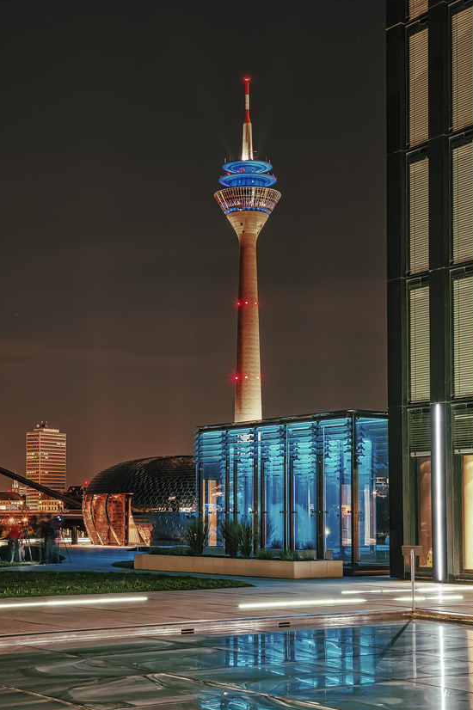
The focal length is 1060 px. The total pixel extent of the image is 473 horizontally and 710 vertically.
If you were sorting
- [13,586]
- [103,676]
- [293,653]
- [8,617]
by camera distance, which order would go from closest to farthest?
[103,676] < [293,653] < [8,617] < [13,586]

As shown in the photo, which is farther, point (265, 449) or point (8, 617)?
point (265, 449)

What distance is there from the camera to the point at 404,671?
11439mm

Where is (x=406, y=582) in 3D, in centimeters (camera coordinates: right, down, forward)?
(432, 578, 2702)

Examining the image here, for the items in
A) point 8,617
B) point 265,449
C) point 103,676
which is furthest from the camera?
point 265,449

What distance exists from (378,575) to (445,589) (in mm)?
6981

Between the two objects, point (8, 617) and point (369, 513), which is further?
point (369, 513)

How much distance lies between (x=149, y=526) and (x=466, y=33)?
164 feet

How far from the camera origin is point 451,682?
1074 cm

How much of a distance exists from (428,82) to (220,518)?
21855mm

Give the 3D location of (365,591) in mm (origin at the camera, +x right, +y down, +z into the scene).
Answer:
(2791, 5139, 23083)

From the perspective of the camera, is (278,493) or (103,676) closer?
(103,676)

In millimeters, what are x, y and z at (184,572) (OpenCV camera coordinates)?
(-1518, 6367, 31149)

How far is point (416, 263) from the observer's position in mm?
29406

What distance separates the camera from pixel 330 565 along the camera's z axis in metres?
29.8

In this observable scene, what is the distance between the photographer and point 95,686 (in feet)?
34.3

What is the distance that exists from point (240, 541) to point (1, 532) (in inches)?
639

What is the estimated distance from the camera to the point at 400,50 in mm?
30439

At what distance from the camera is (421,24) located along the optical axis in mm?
29870

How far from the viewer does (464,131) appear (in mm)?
27929

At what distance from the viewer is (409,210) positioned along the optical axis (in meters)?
29.8

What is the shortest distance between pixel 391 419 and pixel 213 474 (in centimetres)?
1474

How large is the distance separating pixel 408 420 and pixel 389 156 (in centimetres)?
773
